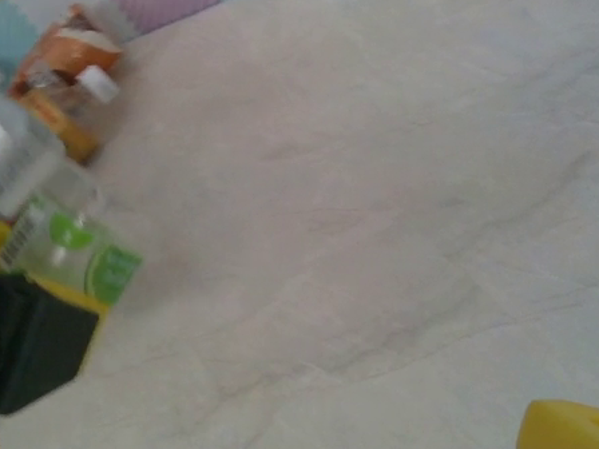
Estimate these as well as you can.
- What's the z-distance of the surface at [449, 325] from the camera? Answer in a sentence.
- The distance between the lens and the surface at [449, 325] is 0.278 metres.
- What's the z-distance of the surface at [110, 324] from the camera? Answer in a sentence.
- The distance between the lens and the surface at [110, 324] is 0.348 metres.
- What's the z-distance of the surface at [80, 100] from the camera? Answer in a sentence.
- The distance between the lens and the surface at [80, 100] is 0.409 metres.
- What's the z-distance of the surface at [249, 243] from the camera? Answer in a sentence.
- The distance between the lens and the surface at [249, 243] is 0.342 metres.
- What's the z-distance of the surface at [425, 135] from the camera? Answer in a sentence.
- The distance between the lens and the surface at [425, 135] is 0.335 metres.
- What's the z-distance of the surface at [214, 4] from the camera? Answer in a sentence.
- The distance between the lens and the surface at [214, 4] is 0.490 metres.
